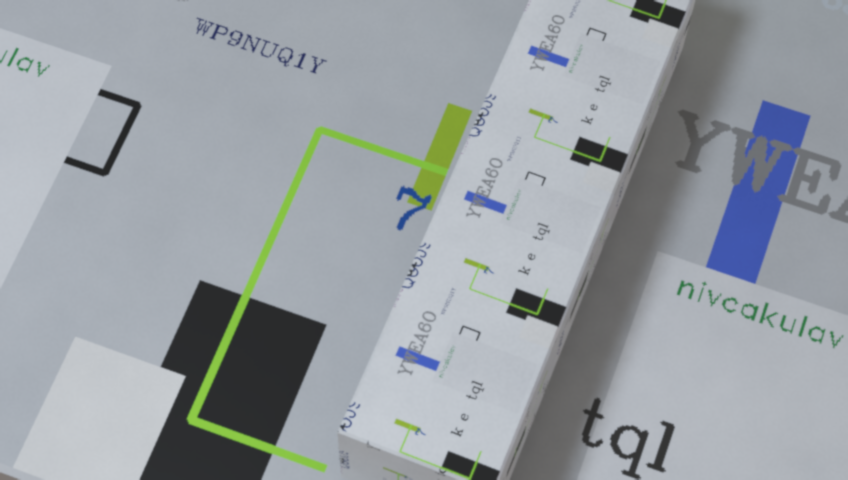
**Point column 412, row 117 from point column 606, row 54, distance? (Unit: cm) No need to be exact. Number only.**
7

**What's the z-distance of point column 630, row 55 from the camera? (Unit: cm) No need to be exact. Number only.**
58

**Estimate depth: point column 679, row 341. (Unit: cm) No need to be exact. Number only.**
59

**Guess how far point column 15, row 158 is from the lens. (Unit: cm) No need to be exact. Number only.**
61

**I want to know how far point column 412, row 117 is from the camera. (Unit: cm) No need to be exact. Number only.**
62

